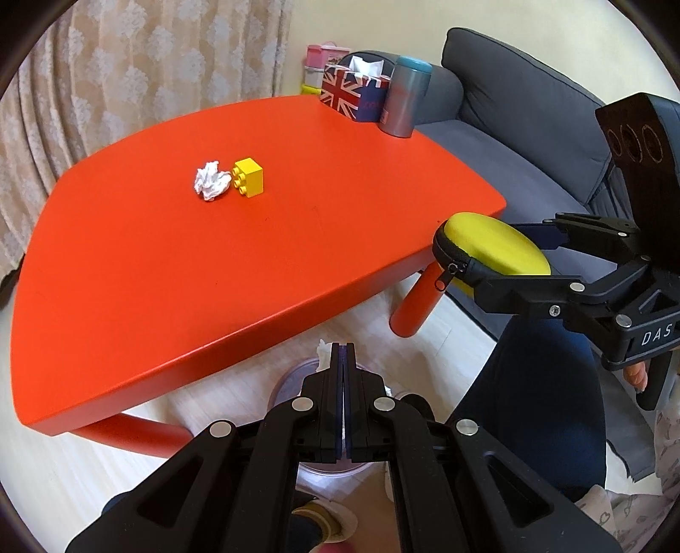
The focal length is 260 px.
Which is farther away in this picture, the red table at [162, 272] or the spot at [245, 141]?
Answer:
The spot at [245, 141] is the more distant one.
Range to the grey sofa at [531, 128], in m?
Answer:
Around 0.640 meters.
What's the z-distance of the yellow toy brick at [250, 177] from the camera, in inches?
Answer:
Looks like 9.4 inches.
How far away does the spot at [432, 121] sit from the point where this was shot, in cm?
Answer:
Maybe 70.2 centimeters.
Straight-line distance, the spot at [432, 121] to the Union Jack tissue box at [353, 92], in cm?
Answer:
My estimate is 44.9 centimeters.
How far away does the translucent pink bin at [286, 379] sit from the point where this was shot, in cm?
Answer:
42.1 centimeters from the camera.
